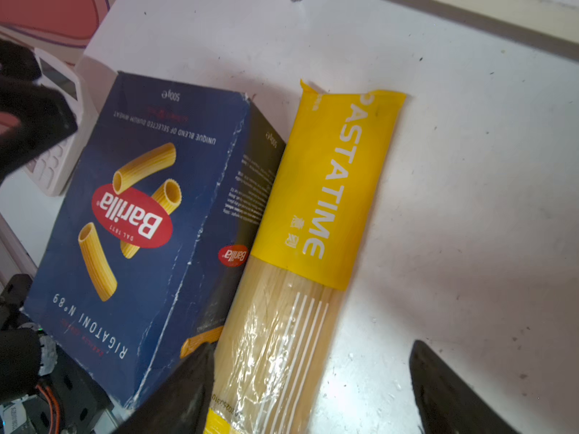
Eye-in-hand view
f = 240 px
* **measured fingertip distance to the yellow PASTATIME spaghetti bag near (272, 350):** 9.0 centimetres
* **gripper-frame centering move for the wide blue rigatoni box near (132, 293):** 11.6 centimetres to the left; 3.0 centimetres down
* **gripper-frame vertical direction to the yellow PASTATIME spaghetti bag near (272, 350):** down
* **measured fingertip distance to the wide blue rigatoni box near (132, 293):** 13.6 centimetres
